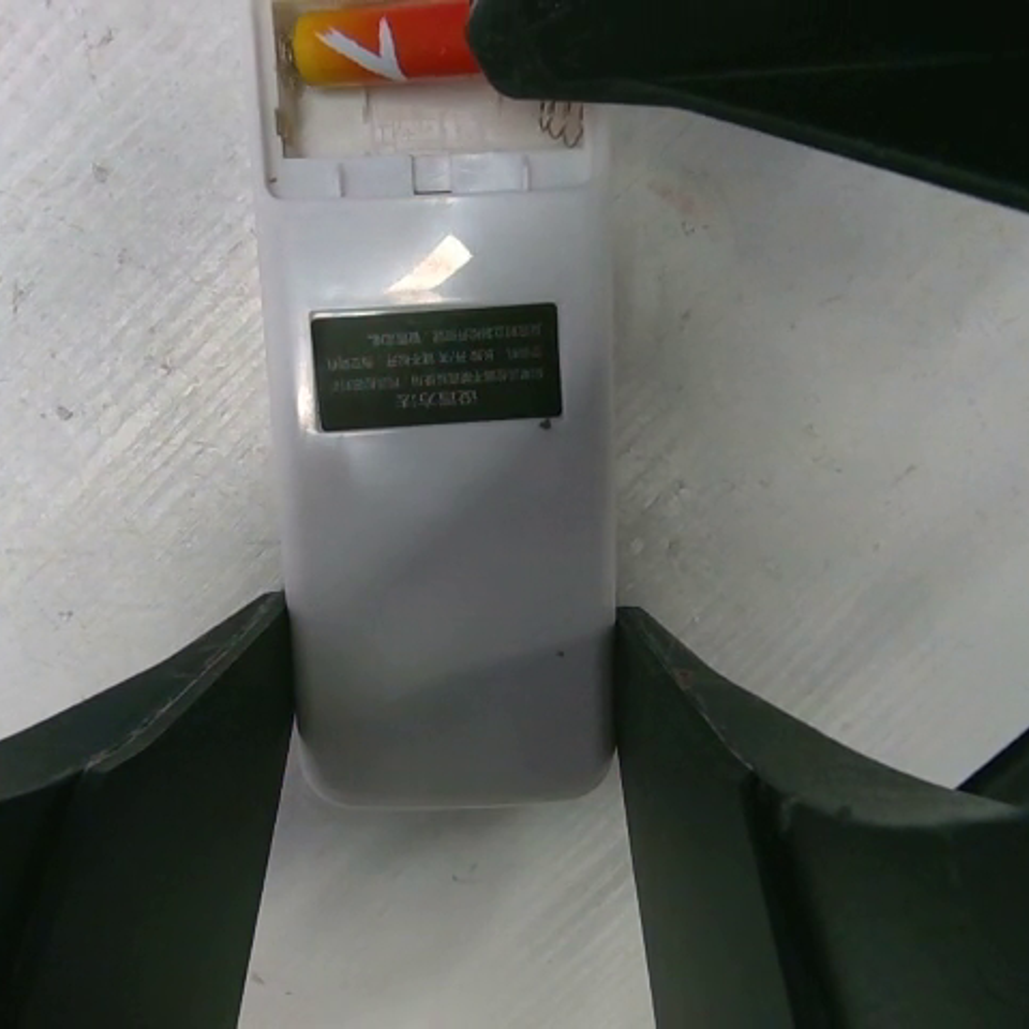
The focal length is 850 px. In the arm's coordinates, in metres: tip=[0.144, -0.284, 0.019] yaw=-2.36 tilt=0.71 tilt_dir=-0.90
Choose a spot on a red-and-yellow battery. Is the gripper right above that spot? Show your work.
Red-and-yellow battery: pixel (369, 43)
Going straight down, the gripper lands at: (453, 621)
Gap right in the picture ≈ -0.013 m
Gap up in the picture ≈ 0.090 m
Picture right, in the arm's axes = (cos(yaw), sin(yaw)) = (cos(-2.36), sin(-2.36)) = (-0.710, -0.704)
Picture up, in the arm's axes = (-sin(yaw), cos(yaw)) = (0.704, -0.710)
Move = gap right * picture right + gap up * picture up = -0.013 * (-0.710, -0.704) + 0.090 * (0.704, -0.710) = (0.073, -0.055) m
New position = tip + move = (0.144, -0.284) + (0.073, -0.055) = (0.217, -0.339) m
Length of the move = sqrt(0.073^2 + (-0.055)^2) = 0.091 m
Lined up (within 0.02 m)? 0.091 >= 0.02, so no
